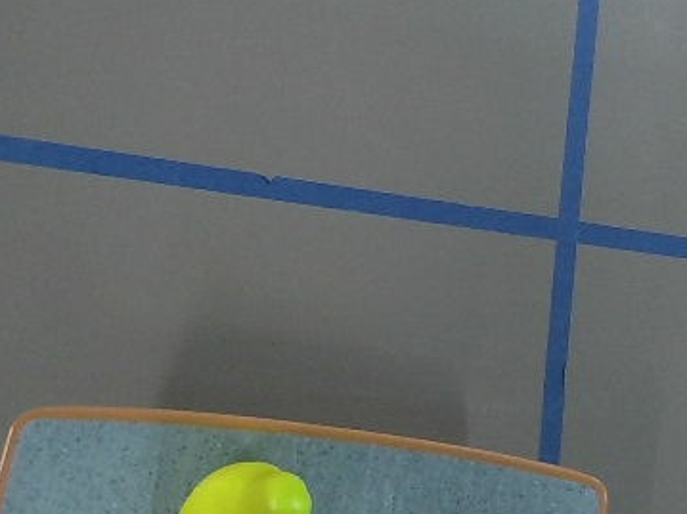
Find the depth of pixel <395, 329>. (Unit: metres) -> 0.379 m
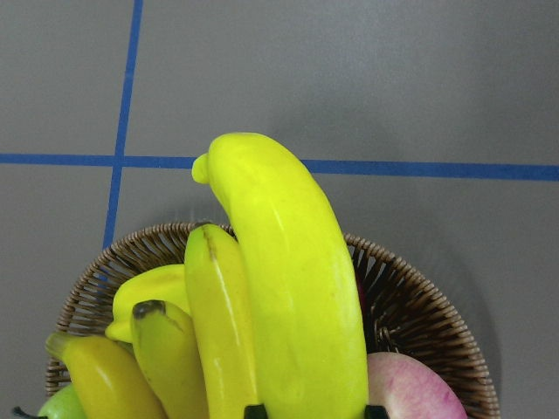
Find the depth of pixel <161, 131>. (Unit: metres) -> 0.354 m
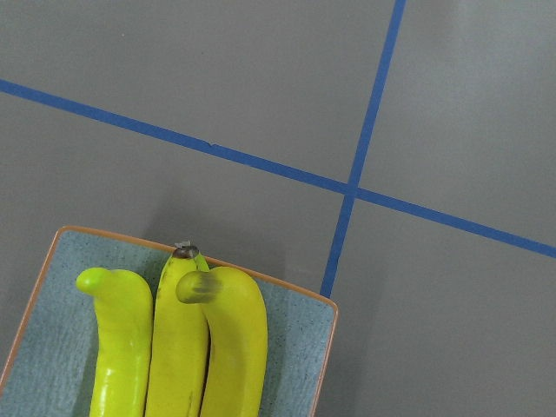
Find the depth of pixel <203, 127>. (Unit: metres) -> 0.360 m
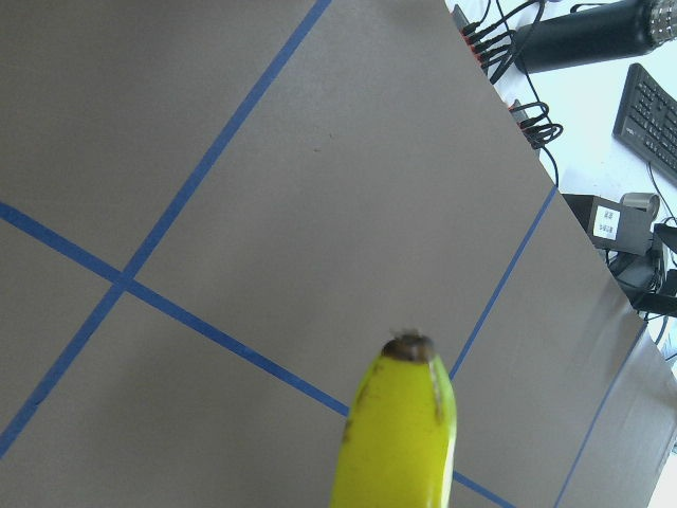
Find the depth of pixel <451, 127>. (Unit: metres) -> 0.544 m
